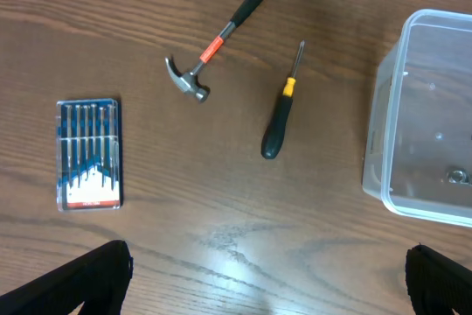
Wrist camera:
Q1. If this photo were printed and then turned round through a full circle, which side would the container @ 456,156 be on, left or right?
A1. right

Q2. If this image were displayed normally, would the container @ 456,156 show up on the left or right half?
A2. right

